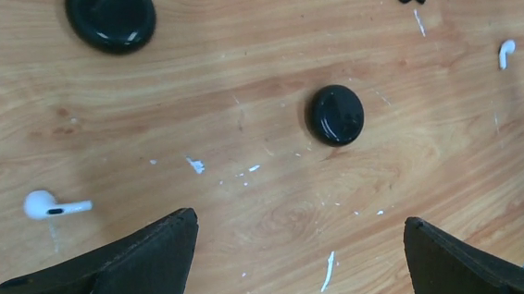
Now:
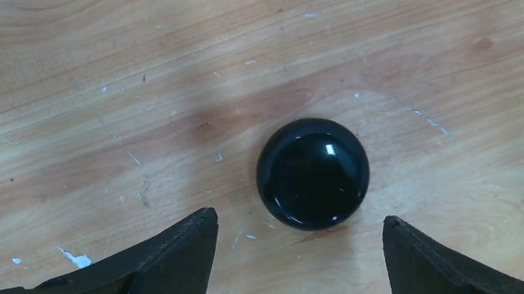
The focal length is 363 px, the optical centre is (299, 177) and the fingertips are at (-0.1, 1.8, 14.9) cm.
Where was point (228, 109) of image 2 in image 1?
[289, 77]
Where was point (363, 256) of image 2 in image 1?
[355, 171]
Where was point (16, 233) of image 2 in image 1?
[156, 142]
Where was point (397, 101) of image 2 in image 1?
[368, 85]
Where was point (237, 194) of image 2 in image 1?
[292, 127]
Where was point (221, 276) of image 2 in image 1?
[280, 181]
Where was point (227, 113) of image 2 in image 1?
[288, 79]
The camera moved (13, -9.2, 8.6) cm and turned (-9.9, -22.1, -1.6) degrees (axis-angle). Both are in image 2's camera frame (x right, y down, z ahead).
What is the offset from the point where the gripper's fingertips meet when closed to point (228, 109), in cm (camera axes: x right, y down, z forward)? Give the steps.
In image 1: (289, 77)
Lens distortion: small
With the camera's turn undone = (289, 77) rotated by (9.9, 22.1, 1.6) degrees = (444, -4)
Parallax in x = 444 − 228 = 216 px
Pixels from centre = 444 − 299 = 145 px
Depth = (focal length × move right − pixels from centre × move ahead) / parallax = (363 × 13 − 145 × 8.6) / 216 = (4719 − 1247) / 216 = 3472 / 216 = 16.1 cm
Right of the camera = (x − centre x) × depth / focal length = (228 − 299) × 16.1 / 363 = -3.1 cm
Down from the camera = (y − centre y) × depth / focal length = (109 − 177) × 16.1 / 363 = -3.0 cm
From the fingertips = (right, down, depth) − fingertips = (-3.1, -3.0, 16.1) − (-0.1, 1.8, 14.9) = (-3.0, -4.8, 1.2) cm
Would closing now pinch that exact spot? no
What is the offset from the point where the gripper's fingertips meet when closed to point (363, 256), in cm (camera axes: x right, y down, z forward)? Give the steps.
In image 1: (355, 171)
Lens distortion: small
With the camera's turn undone = (355, 171) rotated by (9.9, 22.1, 1.6) degrees = (520, 105)
Parallax in x = 520 − 363 = 157 px
Pixels from centre = 520 − 299 = 221 px
Depth = (focal length × move right − pixels from centre × move ahead) / parallax = (363 × 13 − 221 × 8.6) / 157 = (4719 − 1900.6) / 157 = 2818.4 / 157 = 18.0 cm
Right of the camera = (x − centre x) × depth / focal length = (363 − 299) × 18.0 / 363 = 3.2 cm
Down from the camera = (y − centre y) × depth / focal length = (256 − 177) × 18.0 / 363 = 3.9 cm
From the fingertips = (right, down, depth) − fingertips = (3.2, 3.9, 18.0) − (-0.1, 1.8, 14.9) = (3.3, 2.1, 3.1) cm
Would closing now pinch that exact spot? no
